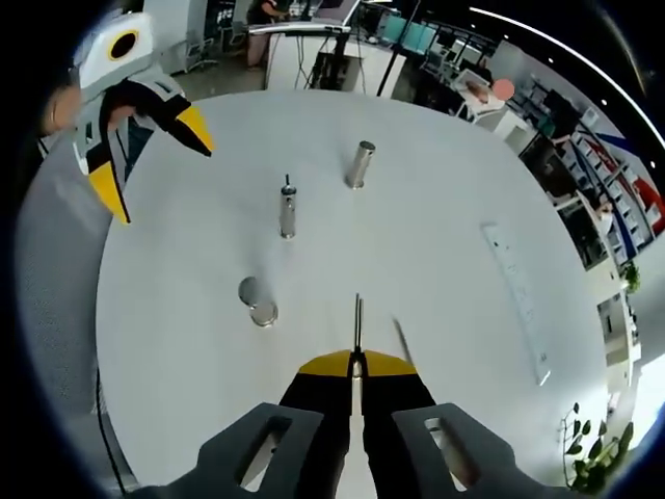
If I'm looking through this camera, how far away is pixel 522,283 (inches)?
11in
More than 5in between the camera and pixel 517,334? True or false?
True
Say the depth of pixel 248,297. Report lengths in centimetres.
13cm
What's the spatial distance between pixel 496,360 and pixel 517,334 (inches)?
3in
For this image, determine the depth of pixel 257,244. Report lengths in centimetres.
21cm
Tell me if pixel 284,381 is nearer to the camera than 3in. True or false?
False
